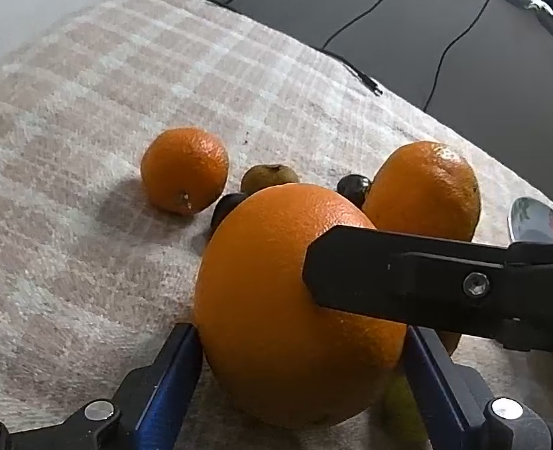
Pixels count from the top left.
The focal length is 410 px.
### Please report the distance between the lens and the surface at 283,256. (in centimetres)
10.3 centimetres.

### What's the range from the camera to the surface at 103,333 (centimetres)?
12.5 centimetres.

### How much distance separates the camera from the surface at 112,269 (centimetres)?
14.2 centimetres.

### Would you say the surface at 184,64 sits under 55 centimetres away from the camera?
Yes.

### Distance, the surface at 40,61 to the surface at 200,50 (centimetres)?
11.8 centimetres.

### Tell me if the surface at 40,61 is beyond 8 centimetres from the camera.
Yes.

